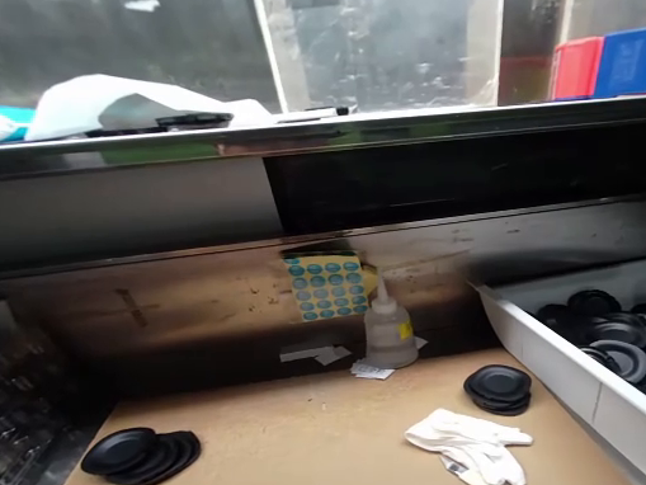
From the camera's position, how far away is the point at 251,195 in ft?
1.61

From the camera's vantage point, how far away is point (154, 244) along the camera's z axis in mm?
484

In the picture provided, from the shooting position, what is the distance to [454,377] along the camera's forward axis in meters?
0.44

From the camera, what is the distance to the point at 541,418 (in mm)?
350

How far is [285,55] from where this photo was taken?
15.64 inches

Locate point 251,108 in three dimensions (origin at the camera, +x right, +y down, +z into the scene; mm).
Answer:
(-52, -134, 347)

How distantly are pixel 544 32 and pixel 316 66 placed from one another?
0.755 ft

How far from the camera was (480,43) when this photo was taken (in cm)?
40.0

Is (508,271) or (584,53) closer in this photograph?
(584,53)

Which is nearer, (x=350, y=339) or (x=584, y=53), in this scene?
(x=584, y=53)

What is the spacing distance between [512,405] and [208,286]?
386mm

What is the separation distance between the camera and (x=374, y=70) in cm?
41.0

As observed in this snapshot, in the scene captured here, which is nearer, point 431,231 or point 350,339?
point 431,231

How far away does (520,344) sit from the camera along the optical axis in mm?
429

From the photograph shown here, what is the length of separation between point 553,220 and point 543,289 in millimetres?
136

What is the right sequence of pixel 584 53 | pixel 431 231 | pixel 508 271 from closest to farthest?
pixel 584 53
pixel 431 231
pixel 508 271

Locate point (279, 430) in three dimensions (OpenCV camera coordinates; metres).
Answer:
(-0.047, 0.268, 0.406)

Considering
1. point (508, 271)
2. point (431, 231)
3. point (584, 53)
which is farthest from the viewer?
point (508, 271)

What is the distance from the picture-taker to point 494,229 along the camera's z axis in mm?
490

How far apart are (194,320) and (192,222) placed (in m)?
0.16

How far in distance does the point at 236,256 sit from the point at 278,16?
0.30 meters

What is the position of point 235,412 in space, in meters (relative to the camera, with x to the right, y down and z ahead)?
(-0.101, 0.263, 0.452)

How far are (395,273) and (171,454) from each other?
0.35 m
